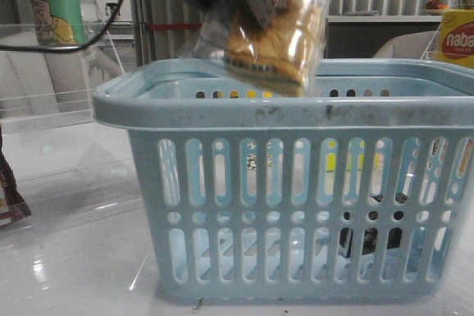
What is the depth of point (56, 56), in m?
1.61
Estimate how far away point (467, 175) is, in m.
0.30
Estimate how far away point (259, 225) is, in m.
0.31
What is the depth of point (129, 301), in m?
0.36
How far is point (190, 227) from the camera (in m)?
0.31
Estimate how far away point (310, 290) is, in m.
0.34
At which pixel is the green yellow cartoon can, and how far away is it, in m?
(56, 23), 0.571 m
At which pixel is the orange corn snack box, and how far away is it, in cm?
(464, 162), 29.3 cm
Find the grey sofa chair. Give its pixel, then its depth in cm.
(415, 45), 162.5 cm
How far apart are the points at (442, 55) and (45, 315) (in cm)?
65.4
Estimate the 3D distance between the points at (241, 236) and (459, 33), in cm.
52.5
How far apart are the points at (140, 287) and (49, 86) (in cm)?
149.0
